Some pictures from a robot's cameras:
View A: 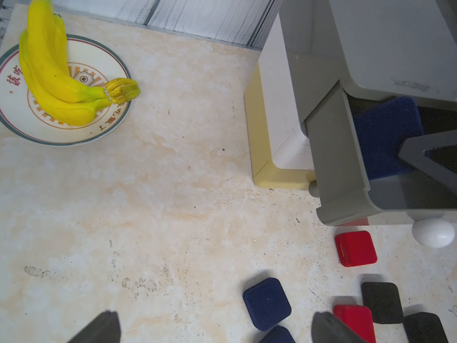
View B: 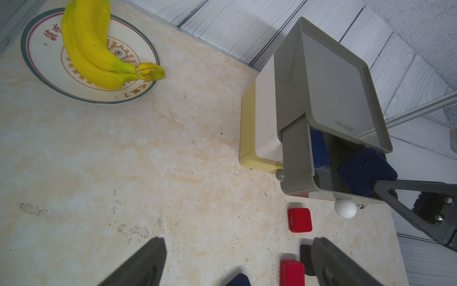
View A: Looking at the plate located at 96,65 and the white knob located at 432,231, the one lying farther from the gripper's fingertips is the plate.
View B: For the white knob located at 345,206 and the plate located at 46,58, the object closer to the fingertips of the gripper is the white knob.
